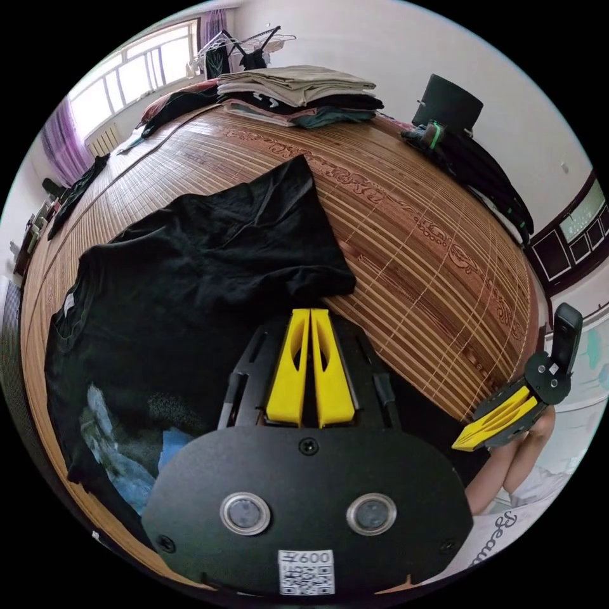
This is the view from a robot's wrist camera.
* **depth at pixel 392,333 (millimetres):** 231
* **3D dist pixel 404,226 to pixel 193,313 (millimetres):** 348
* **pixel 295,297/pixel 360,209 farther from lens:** pixel 360,209
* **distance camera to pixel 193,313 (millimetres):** 211
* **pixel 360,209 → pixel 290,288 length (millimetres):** 184
